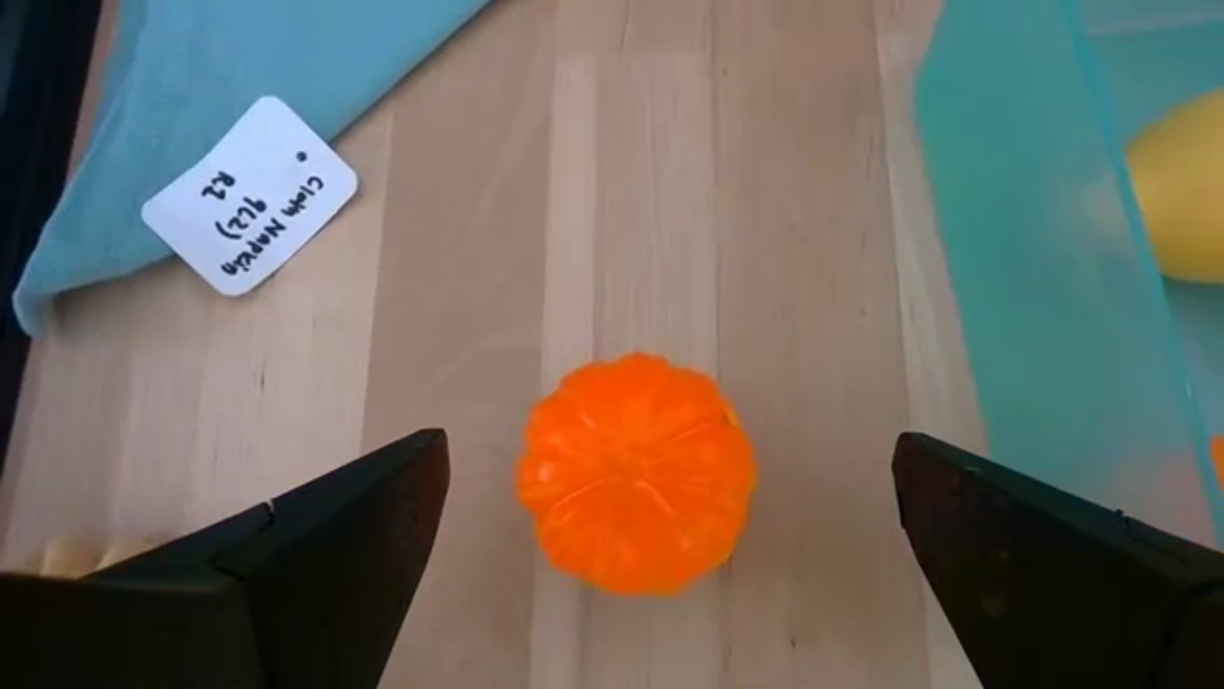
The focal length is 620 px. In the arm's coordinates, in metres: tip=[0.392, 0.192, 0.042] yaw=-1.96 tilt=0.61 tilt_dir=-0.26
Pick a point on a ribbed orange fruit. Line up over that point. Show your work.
Ribbed orange fruit: at (635, 469)
Spot straight below the gripper: (675, 463)
Offset right in the image ≈ -0.007 m
Offset up in the image ≈ -0.002 m
Image right, in the arm's axes = (cos(yaw), sin(yaw)) = (cos(-1.96), sin(-1.96)) = (-0.379, -0.925)
Image up, in the arm's axes = (-sin(yaw), cos(yaw)) = (0.925, -0.379)
Move = offset right × image right + offset up × image up = -0.007 × (-0.379, -0.925) + (-0.002) × (0.925, -0.379) = (0.001, 0.007) m
New position = tip + move = (0.392, 0.192) + (0.001, 0.007) = (0.393, 0.199) m
Distance to move = √(0.001² + 0.007²) = 0.007 m
Lined up already (within 0.02 m)? 0.007 < 0.02, so yes
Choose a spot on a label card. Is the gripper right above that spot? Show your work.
Label card: at (251, 196)
Spot straight below the gripper: (675, 463)
Offset right in the image ≈ -0.115 m
Offset up in the image ≈ 0.076 m
Image right, in the arm's axes = (cos(yaw), sin(yaw)) = (cos(-1.96), sin(-1.96)) = (-0.379, -0.925)
Image up, in the arm's axes = (-sin(yaw), cos(yaw)) = (0.925, -0.379)
Move = offset right × image right + offset up × image up = -0.115 × (-0.379, -0.925) + 0.076 × (0.925, -0.379) = (0.114, 0.078) m
New position = tip + move = (0.392, 0.192) + (0.114, 0.078) = (0.506, 0.270) m
Distance to move = √(0.114² + 0.078²) = 0.138 m
Lined up (within 0.02 m)? 0.138 ≥ 0.02, so no
